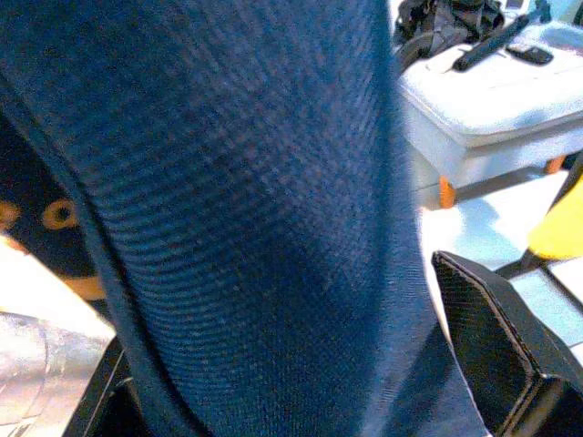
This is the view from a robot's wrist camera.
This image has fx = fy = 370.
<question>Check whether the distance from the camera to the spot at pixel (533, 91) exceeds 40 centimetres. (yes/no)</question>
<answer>yes</answer>
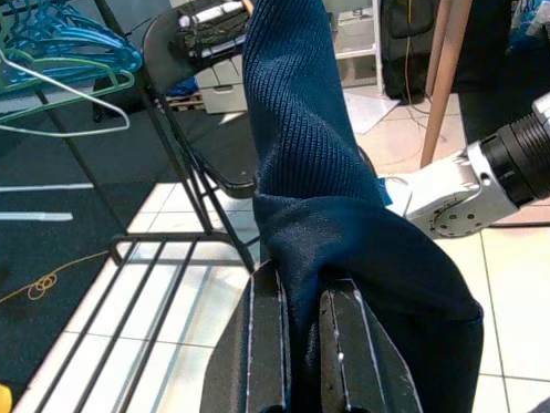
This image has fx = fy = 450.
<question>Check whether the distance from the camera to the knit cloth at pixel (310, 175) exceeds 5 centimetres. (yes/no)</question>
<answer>yes</answer>
